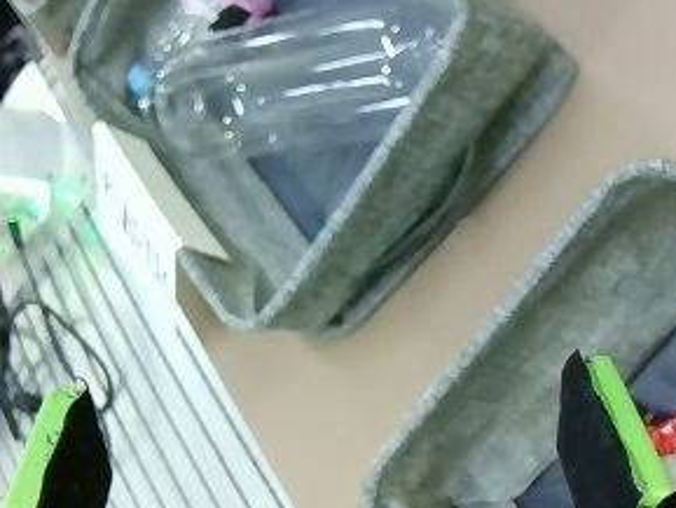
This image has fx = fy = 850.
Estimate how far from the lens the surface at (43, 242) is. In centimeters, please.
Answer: 94.5
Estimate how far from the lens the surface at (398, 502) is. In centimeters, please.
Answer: 40.4
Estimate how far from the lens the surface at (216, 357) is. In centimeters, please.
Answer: 57.5
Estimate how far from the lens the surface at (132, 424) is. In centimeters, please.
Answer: 83.0
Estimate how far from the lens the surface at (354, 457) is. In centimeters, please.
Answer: 49.9
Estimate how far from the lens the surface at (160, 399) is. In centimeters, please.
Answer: 81.3
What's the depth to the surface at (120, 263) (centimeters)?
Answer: 86.5
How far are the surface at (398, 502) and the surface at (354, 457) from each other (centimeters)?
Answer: 9.7
